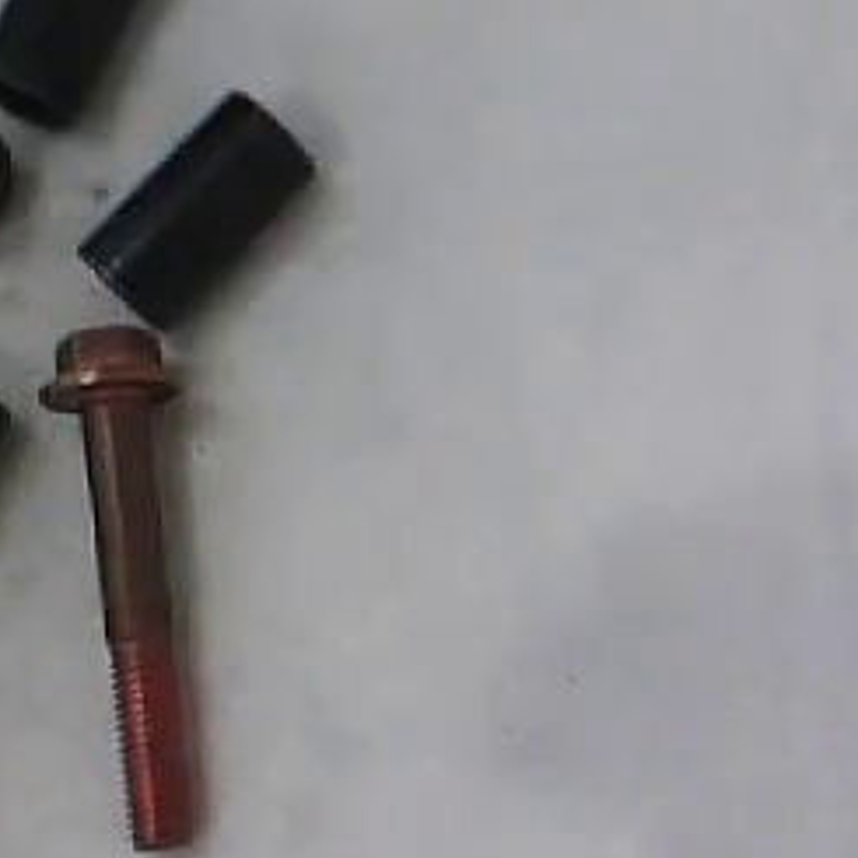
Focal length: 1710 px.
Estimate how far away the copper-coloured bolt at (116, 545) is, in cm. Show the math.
Real size ≈ 7.1 cm
Endpoints: (107, 327), (129, 831)
Apparent size = √((129 - 107)² + (831 - 327)²) = 504 px
Depth = focal length · real size / apparent size = 1710 · 7.1 / 504 = 24.1 cm
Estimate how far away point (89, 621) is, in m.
0.25
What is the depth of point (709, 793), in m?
0.22
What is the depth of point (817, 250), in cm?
23.0
